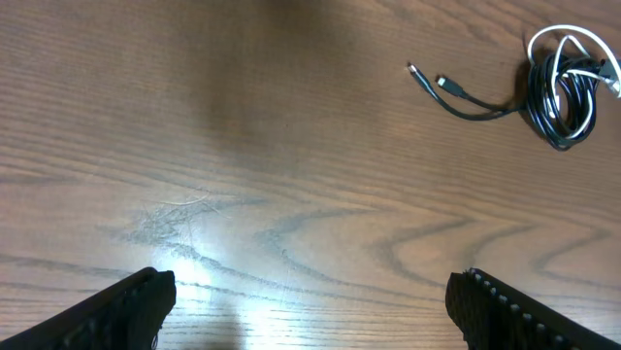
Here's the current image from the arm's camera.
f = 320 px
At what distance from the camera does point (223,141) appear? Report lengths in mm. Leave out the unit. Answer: 262
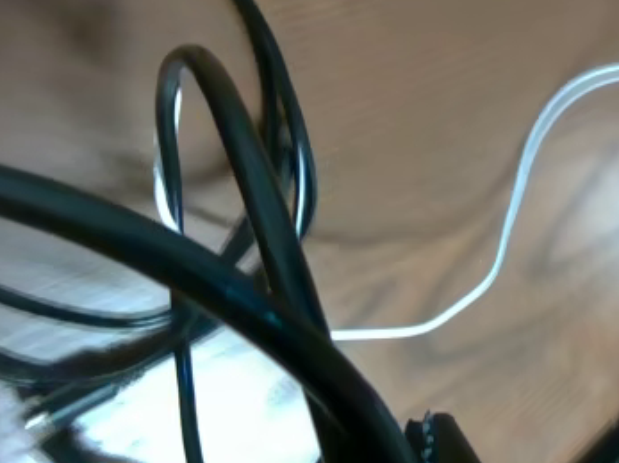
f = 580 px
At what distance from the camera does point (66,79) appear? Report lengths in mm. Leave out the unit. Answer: 199
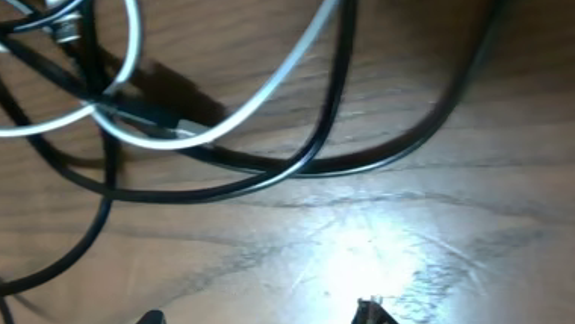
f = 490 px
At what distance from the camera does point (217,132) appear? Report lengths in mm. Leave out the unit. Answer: 161
